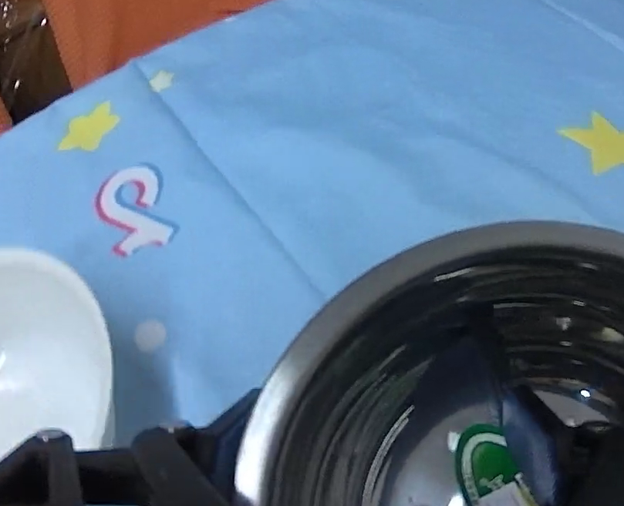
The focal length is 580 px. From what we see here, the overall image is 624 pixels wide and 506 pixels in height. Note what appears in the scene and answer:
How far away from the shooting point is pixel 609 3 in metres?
0.353

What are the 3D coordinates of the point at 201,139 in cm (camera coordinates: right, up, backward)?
(-5.8, 5.8, -28.9)

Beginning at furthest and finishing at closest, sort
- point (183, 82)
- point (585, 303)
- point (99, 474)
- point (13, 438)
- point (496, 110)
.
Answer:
1. point (183, 82)
2. point (496, 110)
3. point (13, 438)
4. point (585, 303)
5. point (99, 474)

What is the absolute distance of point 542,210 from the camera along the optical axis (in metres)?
0.247

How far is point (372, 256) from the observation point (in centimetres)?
24.0

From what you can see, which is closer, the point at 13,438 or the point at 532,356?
the point at 532,356

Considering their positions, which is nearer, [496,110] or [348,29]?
[496,110]

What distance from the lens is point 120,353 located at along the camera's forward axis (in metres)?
0.224

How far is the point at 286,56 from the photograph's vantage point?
0.324m

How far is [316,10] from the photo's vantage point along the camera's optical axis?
352 mm

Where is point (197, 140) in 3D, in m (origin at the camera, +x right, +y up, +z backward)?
(-0.060, 0.057, -0.289)

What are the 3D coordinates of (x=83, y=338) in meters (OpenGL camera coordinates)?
(-0.083, -0.030, -0.193)

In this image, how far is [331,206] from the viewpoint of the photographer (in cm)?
25.7

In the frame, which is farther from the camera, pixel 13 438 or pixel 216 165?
pixel 216 165

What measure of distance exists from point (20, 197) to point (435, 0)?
28.4cm

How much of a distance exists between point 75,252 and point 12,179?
0.247 feet

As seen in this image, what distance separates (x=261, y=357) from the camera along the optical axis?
21.9 centimetres

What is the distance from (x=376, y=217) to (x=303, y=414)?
0.146m

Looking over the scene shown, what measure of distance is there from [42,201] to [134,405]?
12.9 cm

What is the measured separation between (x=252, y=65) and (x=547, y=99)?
169mm

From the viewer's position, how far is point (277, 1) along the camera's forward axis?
1.189ft

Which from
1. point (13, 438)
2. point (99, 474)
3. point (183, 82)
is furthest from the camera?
point (183, 82)

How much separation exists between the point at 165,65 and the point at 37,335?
0.189 metres
